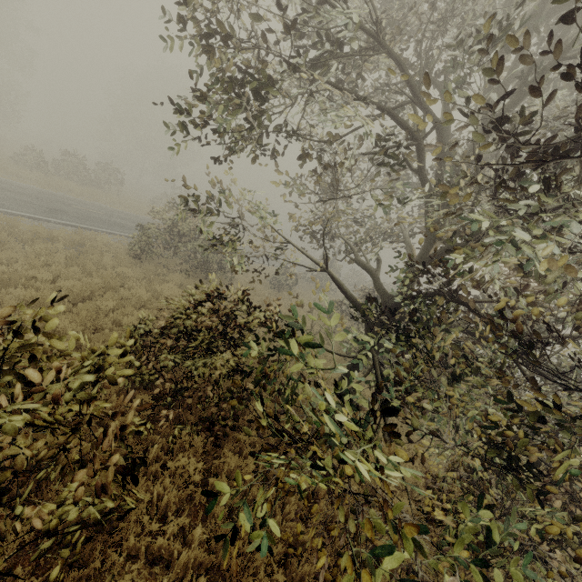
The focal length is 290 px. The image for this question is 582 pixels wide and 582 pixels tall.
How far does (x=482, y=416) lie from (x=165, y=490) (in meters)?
4.62

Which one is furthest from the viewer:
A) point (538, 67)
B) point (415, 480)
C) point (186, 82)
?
point (186, 82)

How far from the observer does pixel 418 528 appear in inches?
66.6

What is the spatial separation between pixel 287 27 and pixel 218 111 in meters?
1.50

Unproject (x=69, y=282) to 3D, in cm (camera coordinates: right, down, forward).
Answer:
(-674, -26, 885)

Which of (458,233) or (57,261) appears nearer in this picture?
(458,233)

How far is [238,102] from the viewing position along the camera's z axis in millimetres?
4598

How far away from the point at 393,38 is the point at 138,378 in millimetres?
8271

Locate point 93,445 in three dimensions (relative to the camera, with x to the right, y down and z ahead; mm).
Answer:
(-1463, 1140, 2152)

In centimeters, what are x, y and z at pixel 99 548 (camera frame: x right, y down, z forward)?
(-218, 294, 332)

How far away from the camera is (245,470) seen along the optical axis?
523 cm

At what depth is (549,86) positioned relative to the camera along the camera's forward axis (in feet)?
22.7

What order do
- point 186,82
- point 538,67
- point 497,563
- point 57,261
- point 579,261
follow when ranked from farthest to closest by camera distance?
1. point 186,82
2. point 57,261
3. point 538,67
4. point 579,261
5. point 497,563

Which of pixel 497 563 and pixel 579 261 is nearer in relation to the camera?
pixel 497 563

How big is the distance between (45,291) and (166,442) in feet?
16.6

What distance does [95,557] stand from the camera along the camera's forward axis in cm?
348

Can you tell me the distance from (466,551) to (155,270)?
45.3ft

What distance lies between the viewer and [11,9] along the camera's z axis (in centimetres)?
2867

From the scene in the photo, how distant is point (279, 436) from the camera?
3596mm

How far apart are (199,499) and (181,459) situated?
77cm

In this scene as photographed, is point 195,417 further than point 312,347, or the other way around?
point 195,417

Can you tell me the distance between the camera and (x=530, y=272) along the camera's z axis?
3.91 meters

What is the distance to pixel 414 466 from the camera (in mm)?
7008
